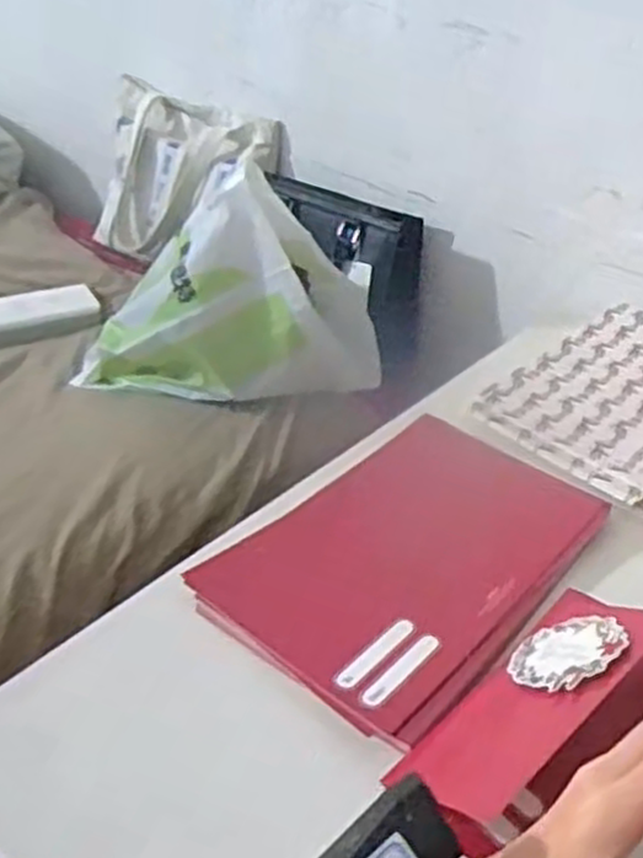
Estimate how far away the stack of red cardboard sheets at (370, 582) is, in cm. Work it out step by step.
Opposite edges: (492, 446), (302, 686)
Physical size ≈ 21.3 cm
Apparent size = √((492 - 302)² + (686 - 446)²) = 306 px
Focal length ≈ 840 px
Depth = focal length × physical size / apparent size = 840 × 21.3 / 306 = 58.5 cm
